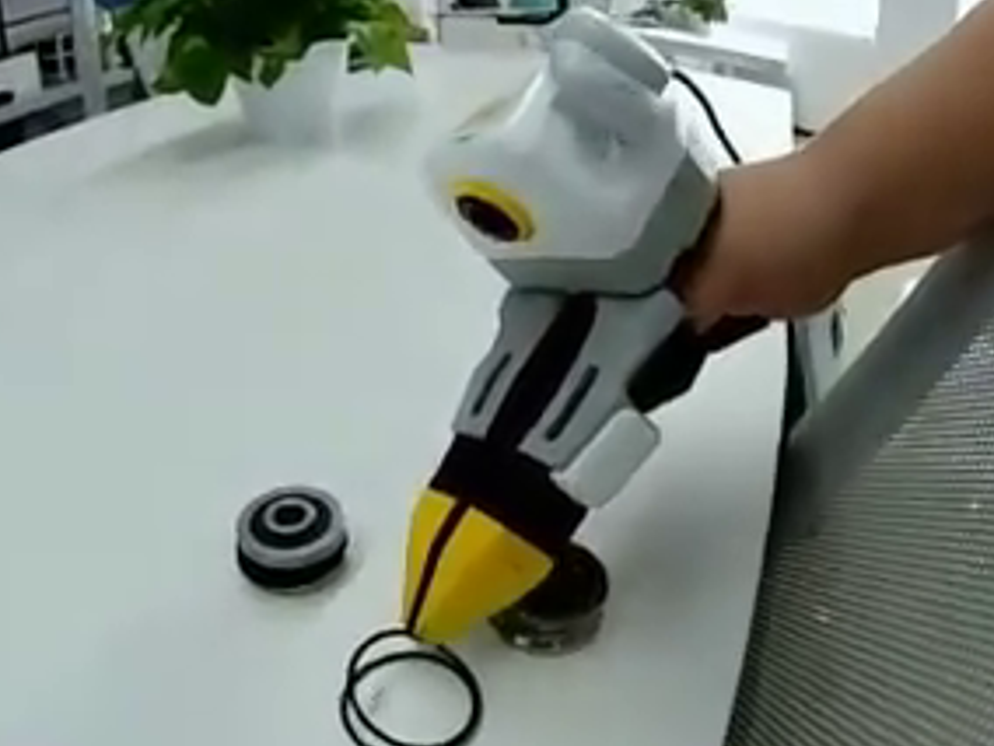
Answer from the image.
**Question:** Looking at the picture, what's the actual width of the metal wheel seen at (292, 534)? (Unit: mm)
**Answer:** About 42 mm.

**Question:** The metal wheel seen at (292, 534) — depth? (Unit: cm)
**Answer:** Roughly 26.8 cm.

